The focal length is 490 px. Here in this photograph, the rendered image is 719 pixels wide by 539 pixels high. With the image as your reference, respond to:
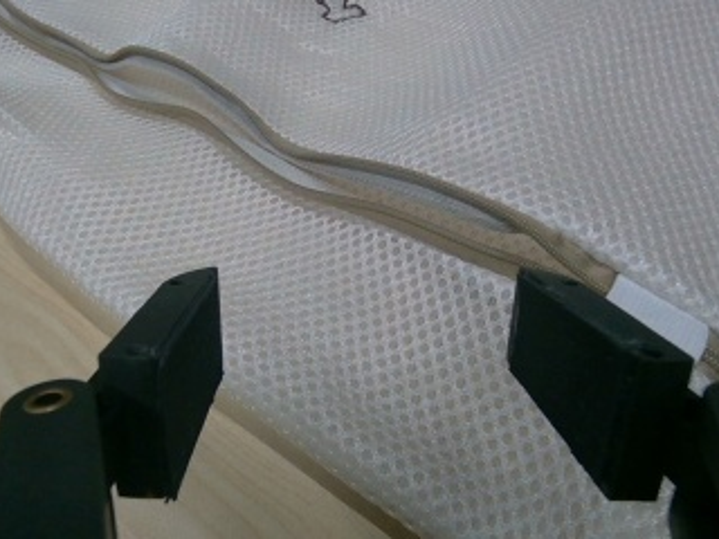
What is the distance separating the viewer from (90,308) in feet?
0.496

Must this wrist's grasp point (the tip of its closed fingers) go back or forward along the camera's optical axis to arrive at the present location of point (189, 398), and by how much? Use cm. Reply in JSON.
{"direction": "back", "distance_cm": 3.7}

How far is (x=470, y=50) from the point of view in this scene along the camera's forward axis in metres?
0.198

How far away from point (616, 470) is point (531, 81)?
0.134m

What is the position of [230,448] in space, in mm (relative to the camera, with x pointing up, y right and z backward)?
(-48, -35, -128)

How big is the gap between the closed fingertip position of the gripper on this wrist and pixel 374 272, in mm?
36

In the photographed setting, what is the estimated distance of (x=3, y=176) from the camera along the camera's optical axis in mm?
176

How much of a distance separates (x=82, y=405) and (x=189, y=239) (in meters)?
0.107

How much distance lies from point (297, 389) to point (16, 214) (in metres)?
0.125

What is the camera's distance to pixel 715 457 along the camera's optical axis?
0.197 feet

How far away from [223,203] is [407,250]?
0.067 meters

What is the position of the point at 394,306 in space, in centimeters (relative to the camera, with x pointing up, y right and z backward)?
(-1.1, 1.0, -14.3)

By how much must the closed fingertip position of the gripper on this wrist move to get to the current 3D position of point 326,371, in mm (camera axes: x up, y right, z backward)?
(-22, -9, -21)

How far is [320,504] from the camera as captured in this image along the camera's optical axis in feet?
0.393

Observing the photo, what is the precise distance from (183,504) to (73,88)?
0.605 feet

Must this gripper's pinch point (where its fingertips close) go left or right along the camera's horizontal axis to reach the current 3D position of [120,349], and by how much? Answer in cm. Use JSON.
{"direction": "left", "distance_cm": 3.4}

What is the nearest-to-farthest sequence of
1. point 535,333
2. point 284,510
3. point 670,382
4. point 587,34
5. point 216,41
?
1. point 670,382
2. point 535,333
3. point 284,510
4. point 587,34
5. point 216,41

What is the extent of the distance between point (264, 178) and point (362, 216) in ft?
0.134

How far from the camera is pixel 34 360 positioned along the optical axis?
0.468 ft

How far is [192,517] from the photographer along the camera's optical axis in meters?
0.119

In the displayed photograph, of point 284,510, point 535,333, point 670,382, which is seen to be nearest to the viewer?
point 670,382

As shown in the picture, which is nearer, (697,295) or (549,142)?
(697,295)

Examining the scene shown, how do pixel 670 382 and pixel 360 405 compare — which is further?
pixel 360 405

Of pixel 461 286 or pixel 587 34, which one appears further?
pixel 587 34

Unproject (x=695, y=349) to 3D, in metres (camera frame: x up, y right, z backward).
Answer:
(-0.019, 0.080, -0.123)

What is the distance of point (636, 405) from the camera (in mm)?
70

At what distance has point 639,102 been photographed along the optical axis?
164 mm
